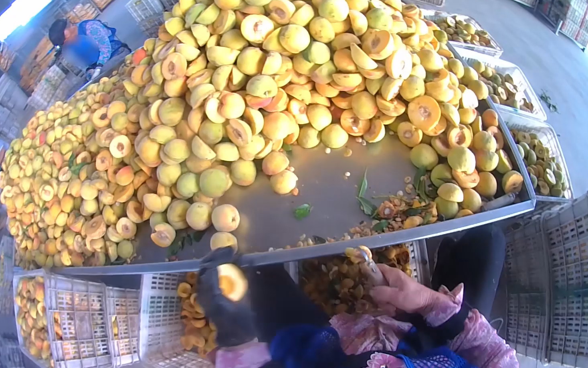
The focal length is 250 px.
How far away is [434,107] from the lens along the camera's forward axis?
0.429m

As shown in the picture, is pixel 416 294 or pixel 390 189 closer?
pixel 416 294

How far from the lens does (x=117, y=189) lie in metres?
0.578

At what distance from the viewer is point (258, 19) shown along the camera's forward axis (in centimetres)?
41.6

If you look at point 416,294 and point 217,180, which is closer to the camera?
point 416,294

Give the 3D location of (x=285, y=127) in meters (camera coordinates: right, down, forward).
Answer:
(-0.017, -0.121, 0.515)

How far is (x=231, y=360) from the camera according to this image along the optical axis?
0.283 meters

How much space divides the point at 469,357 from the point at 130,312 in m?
1.103

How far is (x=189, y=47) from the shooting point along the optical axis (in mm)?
450

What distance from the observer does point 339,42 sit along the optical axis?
43.3 centimetres

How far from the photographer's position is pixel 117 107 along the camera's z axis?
22.71 inches

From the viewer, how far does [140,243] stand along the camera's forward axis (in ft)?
1.901

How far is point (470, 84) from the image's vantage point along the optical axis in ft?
1.619

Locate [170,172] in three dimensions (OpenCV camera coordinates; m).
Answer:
(-0.284, -0.032, 0.520)

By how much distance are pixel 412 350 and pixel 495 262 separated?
0.253 metres

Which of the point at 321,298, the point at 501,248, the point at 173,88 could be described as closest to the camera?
the point at 501,248

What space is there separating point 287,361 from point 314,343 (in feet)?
0.224

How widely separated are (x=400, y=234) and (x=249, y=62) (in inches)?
17.36

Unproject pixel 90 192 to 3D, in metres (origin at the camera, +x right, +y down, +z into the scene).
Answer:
(-0.615, 0.004, 0.560)

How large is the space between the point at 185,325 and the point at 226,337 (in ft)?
2.309

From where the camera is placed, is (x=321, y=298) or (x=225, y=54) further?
(x=321, y=298)

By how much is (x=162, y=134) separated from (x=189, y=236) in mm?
248

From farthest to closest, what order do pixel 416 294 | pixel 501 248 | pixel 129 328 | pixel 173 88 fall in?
1. pixel 129 328
2. pixel 173 88
3. pixel 501 248
4. pixel 416 294
